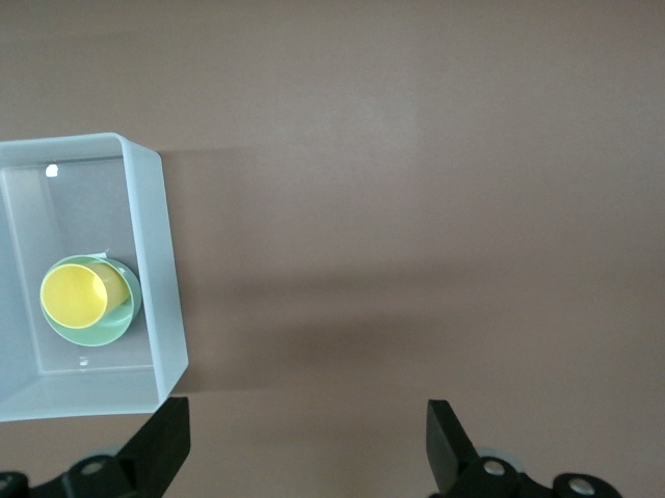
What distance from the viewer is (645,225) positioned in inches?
20.45

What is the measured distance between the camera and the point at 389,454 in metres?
0.578

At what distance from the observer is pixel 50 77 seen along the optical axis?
20.17 inches

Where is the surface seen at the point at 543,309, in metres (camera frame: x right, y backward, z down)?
(0.281, -0.540, 0.076)

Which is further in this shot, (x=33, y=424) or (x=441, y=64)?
(x=33, y=424)

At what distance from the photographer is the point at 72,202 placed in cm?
53.5

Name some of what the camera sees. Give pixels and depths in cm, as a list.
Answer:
- cup (75, 295): 47.1 cm
- bowl (108, 330): 51.4 cm

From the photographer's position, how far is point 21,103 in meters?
0.518

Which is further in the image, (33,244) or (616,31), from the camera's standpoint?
(33,244)

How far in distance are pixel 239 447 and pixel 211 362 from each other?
0.446 feet

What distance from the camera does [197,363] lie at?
566mm

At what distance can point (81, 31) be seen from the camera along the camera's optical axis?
503 millimetres

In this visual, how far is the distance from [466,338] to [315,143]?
1.083 ft

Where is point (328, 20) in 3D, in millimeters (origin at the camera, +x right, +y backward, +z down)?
(-8, -493, -288)

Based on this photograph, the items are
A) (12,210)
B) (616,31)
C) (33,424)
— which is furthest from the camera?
(33,424)

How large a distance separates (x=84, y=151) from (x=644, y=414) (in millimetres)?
822

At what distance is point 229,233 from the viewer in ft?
1.760

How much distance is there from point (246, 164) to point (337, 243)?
0.156 metres
